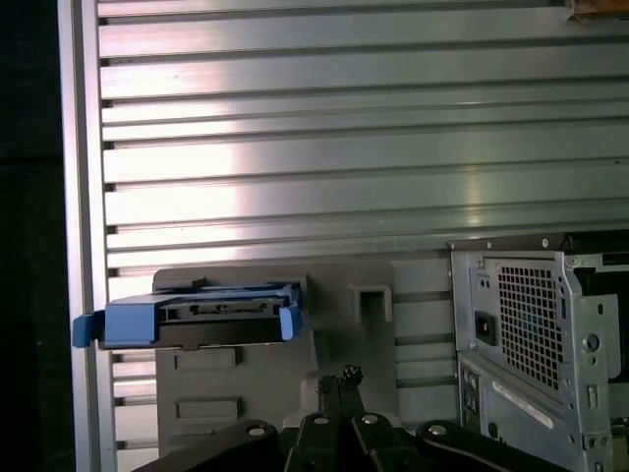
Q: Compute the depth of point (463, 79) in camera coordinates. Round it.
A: Roughly 37 cm.
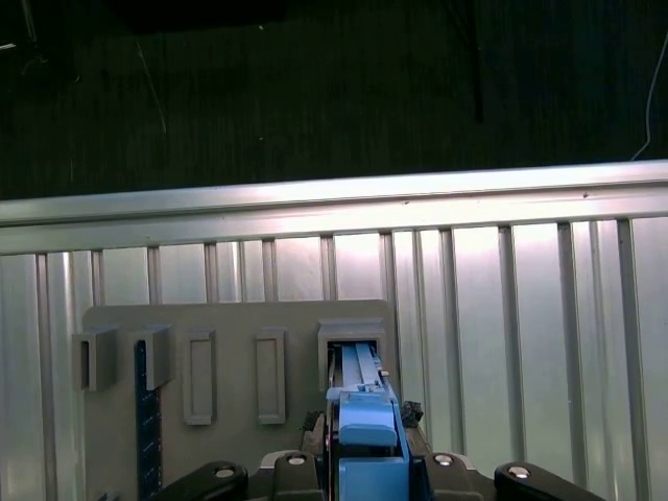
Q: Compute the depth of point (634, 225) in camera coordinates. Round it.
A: Roughly 27 cm.
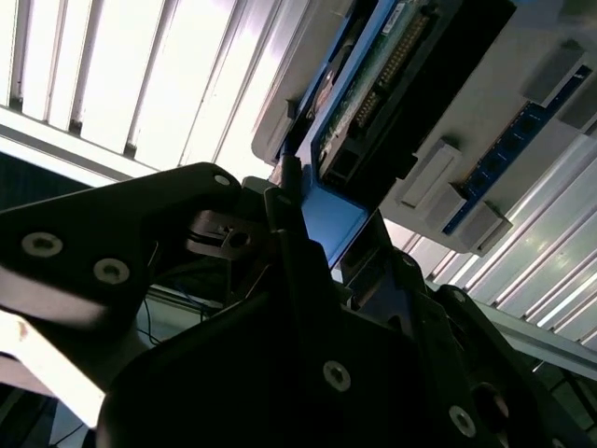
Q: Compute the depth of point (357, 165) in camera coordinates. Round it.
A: Roughly 12 cm.
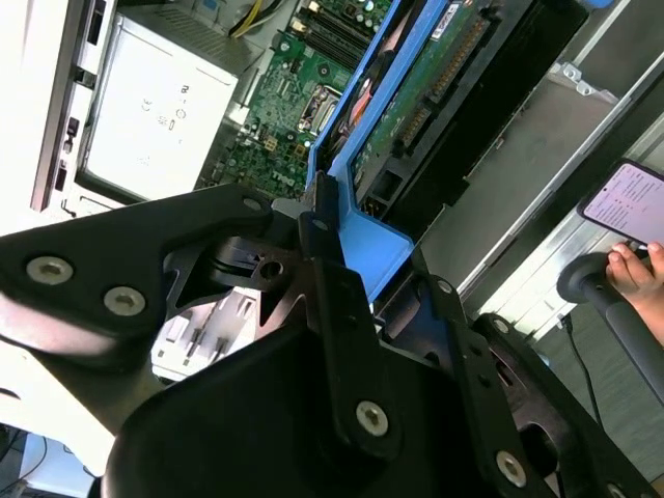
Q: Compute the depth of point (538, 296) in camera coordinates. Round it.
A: Roughly 58 cm.
